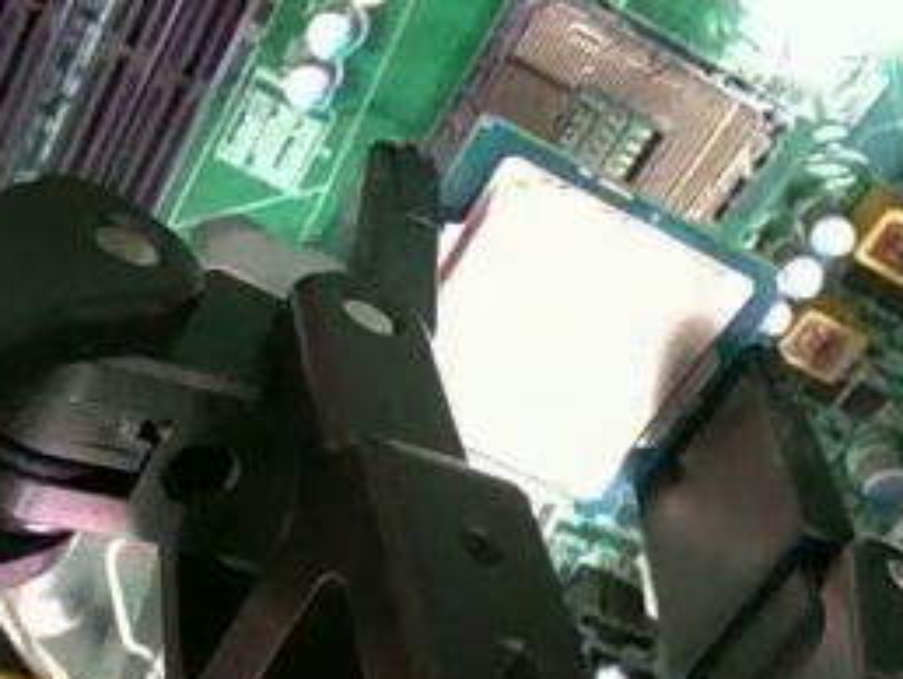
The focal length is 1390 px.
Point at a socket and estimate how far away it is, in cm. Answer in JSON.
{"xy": [617, 89], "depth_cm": 18.8}
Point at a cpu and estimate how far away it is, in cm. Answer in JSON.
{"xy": [575, 309], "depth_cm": 14.6}
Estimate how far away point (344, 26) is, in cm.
17.8
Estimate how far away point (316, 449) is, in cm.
9.7
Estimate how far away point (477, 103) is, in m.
0.19
